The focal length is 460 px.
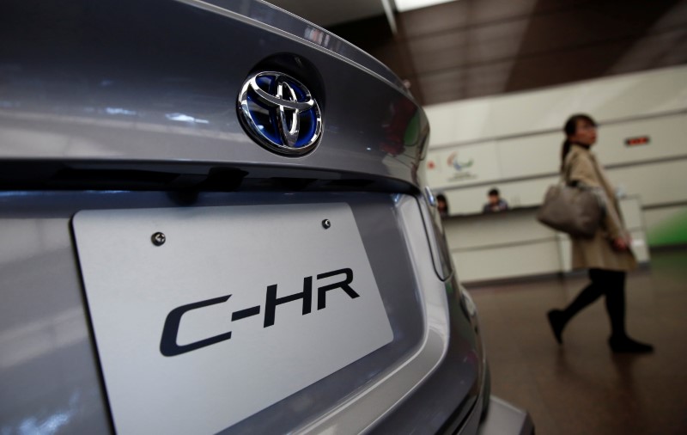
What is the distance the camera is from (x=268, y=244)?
0.50 m

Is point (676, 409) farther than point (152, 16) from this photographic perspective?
Yes

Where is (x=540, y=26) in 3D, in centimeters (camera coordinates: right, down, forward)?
(248, -240, 579)

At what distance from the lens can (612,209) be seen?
2.35m

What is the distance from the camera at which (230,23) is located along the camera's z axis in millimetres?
430

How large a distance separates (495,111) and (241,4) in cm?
794

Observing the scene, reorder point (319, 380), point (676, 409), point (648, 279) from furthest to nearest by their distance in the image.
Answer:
1. point (648, 279)
2. point (676, 409)
3. point (319, 380)

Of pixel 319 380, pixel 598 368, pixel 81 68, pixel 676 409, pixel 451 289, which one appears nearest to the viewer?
pixel 81 68

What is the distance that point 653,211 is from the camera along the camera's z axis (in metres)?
7.55

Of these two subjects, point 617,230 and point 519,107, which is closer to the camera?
point 617,230

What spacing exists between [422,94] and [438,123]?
0.59m

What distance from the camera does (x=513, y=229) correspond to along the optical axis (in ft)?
18.9

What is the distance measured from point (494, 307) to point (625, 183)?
4765 millimetres

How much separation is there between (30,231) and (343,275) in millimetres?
333

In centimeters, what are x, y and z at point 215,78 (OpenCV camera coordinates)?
(-12, -13, 43)

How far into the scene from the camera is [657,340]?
2.61 m

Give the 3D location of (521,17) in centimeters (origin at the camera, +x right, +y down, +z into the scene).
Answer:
(214, -240, 554)

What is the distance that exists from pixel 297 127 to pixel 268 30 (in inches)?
4.0

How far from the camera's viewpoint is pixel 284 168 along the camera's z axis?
490 mm

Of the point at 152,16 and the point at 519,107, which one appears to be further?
the point at 519,107

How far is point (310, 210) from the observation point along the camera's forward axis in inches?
22.5

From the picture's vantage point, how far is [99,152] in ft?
1.17

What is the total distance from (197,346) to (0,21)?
0.29 meters
